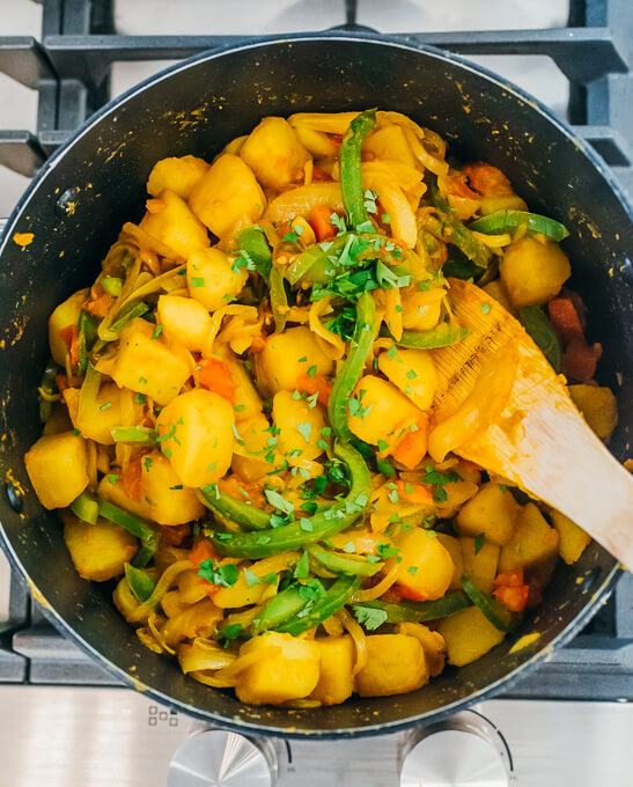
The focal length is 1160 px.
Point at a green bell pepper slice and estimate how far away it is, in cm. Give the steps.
Pixel: (317, 521)
Edges: (227, 556), (369, 482)
Span in the image = √((369 − 227)² + (556 − 482)²) = 160 px
Real span ≈ 6.6 cm
Distance = focal length × real span / span in the image = 1160 × 6.6 / 160 = 47.9 cm
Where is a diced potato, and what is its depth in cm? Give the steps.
Pixel: (197, 436)
Edges: (194, 389), (200, 485)
Span in the image = √((200 − 194)² + (485 − 389)²) = 96 px
Real span ≈ 3.9 cm
Distance = focal length × real span / span in the image = 1160 × 3.9 / 96 = 47.1 cm
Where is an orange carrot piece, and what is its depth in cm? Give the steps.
Pixel: (413, 446)
Edges: (404, 465), (427, 418)
Span in the image = √((427 − 404)² + (465 − 418)²) = 52 px
Real span ≈ 2.2 cm
Distance = focal length × real span / span in the image = 1160 × 2.2 / 52 = 49.1 cm
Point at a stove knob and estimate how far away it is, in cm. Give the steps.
Pixel: (221, 762)
Edges: (169, 764), (274, 762)
Span in the image = √((274 − 169)² + (764 − 762)²) = 105 px
Real span ≈ 4.4 cm
Distance = focal length × real span / span in the image = 1160 × 4.4 / 105 = 48.6 cm
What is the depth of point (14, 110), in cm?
55.6
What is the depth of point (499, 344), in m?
0.49
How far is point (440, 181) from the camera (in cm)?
49.8
